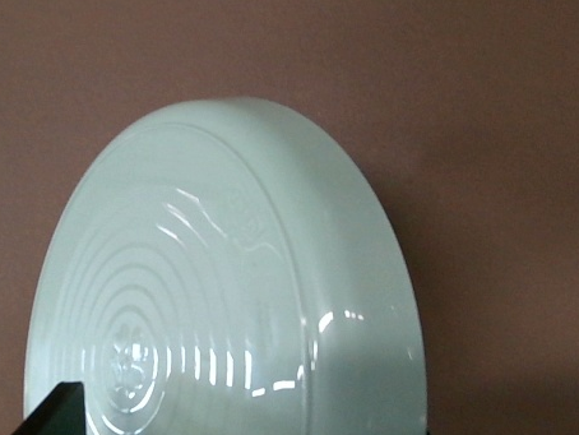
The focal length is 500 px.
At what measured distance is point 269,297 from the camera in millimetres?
115

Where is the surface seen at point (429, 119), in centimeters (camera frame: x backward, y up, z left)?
(-21.0, 4.1, -5.8)

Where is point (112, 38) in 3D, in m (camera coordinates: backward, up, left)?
(-0.240, 0.089, 0.088)

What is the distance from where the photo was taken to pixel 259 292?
0.117 meters

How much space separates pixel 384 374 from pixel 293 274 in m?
0.029

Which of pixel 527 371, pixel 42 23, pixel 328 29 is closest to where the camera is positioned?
pixel 527 371

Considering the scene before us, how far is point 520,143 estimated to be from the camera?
202mm

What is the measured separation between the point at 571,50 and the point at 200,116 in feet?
0.515

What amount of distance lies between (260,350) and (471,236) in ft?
0.396

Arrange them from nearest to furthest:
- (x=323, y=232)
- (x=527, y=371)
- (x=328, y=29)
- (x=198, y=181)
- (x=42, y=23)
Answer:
(x=323, y=232)
(x=198, y=181)
(x=527, y=371)
(x=328, y=29)
(x=42, y=23)

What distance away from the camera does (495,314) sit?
7.81 inches

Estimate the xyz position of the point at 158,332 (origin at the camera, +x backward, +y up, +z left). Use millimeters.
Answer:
(-140, -33, 37)

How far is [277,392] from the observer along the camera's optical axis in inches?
4.33

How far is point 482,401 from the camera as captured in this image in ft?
0.643

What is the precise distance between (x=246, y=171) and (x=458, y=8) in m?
0.142

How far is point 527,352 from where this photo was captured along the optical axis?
7.69 inches

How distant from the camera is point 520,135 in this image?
7.96 inches

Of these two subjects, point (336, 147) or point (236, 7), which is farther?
point (236, 7)

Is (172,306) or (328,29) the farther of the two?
(328,29)

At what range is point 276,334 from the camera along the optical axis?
0.112 meters

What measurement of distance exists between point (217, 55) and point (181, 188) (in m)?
0.114

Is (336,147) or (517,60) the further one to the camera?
(517,60)

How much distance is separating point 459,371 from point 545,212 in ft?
0.233
